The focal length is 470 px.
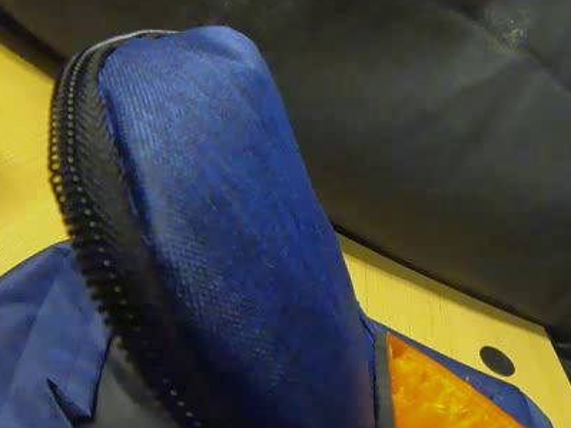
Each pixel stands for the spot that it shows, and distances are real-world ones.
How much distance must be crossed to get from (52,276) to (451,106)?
0.38 m

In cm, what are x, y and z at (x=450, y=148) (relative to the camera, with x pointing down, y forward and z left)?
(-7.3, 43.2, -16.4)

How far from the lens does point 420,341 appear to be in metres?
0.44

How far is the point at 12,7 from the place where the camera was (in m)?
0.44

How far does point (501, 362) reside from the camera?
458 millimetres

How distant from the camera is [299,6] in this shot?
378 millimetres

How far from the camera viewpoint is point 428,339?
0.45 meters

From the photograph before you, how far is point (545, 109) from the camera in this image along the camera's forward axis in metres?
0.39

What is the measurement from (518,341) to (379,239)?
0.803ft

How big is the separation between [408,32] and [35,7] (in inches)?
16.78

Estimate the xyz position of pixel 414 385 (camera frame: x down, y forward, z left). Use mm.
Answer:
(50, 106, -30)

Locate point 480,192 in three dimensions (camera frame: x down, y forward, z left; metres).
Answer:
(-0.022, 0.455, -0.205)

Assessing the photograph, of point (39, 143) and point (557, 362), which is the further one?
point (557, 362)

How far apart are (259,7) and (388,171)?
0.739 feet

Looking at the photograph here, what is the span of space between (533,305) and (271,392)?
0.59 m

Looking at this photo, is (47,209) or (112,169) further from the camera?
(47,209)

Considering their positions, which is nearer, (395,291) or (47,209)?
(47,209)

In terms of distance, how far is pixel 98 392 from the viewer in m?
0.22

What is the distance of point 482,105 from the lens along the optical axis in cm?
40.2

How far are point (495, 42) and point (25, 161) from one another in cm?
45.2

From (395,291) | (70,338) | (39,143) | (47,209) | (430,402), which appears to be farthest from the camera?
(395,291)

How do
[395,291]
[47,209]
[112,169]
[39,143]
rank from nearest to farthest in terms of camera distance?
[112,169], [47,209], [39,143], [395,291]

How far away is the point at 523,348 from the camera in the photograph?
50.9 centimetres
